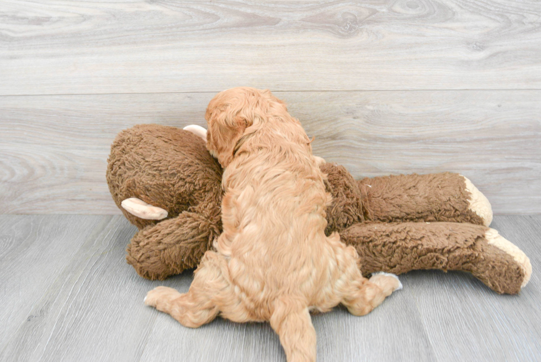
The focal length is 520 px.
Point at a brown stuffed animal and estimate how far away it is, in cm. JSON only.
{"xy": [355, 214], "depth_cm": 71.2}
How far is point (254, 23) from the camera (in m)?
0.72
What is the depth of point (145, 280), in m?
0.72
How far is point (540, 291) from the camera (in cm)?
68.0
